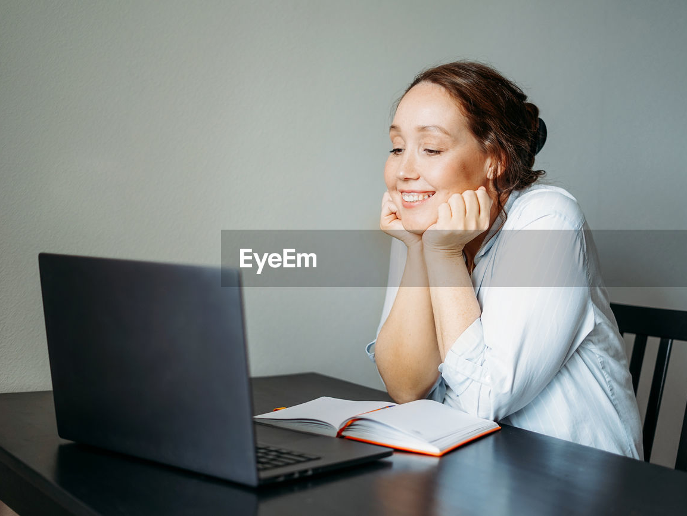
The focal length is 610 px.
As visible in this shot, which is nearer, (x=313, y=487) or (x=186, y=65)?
(x=313, y=487)

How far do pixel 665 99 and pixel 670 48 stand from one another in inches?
6.7

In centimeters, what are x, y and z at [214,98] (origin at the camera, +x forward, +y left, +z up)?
(144, 30, 37)

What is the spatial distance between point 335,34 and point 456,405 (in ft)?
3.33

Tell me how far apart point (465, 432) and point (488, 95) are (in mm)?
653

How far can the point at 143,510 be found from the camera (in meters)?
0.60

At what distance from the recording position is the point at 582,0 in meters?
2.02

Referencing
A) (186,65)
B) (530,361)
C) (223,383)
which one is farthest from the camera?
(186,65)

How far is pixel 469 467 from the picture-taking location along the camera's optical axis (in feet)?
2.52

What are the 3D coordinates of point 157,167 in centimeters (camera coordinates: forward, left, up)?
(137, 42, 20)

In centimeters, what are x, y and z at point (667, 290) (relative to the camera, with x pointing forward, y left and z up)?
(211, -110, -11)

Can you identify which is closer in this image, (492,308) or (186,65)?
(492,308)

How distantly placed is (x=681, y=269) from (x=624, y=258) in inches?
7.7

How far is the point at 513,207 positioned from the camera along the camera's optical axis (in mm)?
1163

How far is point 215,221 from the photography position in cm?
146

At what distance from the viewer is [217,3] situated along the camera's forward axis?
4.70 ft

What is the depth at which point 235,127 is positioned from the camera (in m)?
1.47

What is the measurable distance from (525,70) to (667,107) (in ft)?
1.78

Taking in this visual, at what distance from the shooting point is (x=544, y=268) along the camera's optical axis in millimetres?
1032

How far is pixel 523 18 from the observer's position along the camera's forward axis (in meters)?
1.94

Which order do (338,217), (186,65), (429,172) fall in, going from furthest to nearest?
(338,217) > (186,65) > (429,172)

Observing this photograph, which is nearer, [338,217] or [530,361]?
[530,361]

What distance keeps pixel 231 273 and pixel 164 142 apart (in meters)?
0.88
